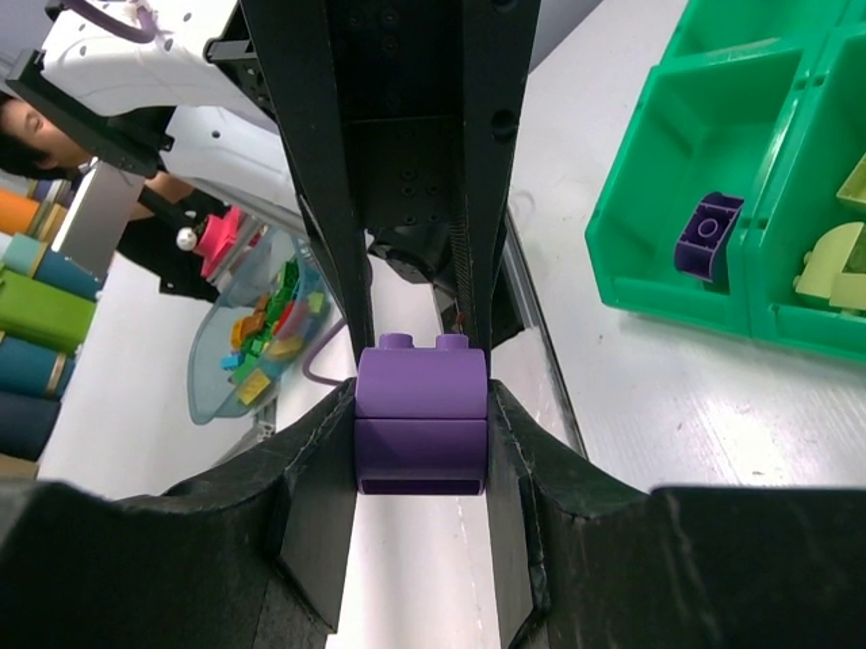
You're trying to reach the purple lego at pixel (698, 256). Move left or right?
right

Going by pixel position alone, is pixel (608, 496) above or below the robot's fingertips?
below

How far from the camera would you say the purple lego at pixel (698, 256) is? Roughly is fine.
around 14 in

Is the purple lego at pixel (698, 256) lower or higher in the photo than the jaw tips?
higher

